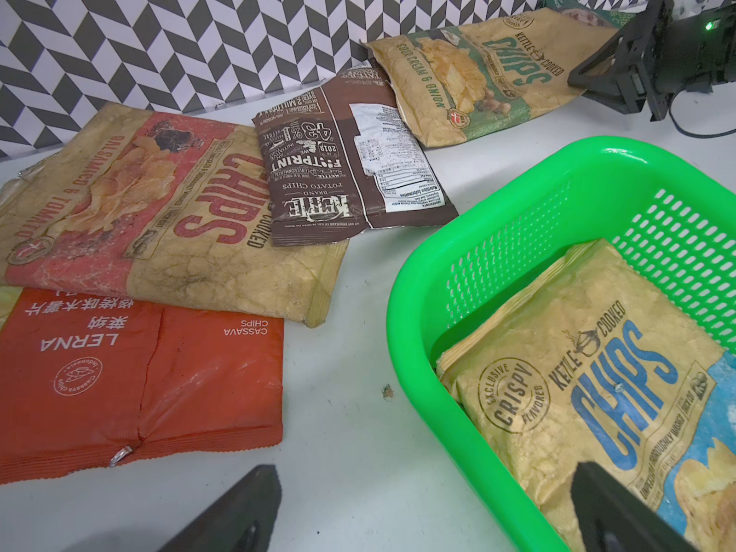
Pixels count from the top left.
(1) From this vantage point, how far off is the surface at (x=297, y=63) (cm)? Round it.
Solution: 41 cm
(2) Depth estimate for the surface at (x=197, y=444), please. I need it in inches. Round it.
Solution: 8 in
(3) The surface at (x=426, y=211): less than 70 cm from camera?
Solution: Yes
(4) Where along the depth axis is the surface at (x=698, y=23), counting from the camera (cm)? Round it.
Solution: 25 cm
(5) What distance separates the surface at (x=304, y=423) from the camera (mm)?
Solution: 228 mm
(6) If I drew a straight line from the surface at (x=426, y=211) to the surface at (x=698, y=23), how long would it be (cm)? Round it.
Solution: 29 cm
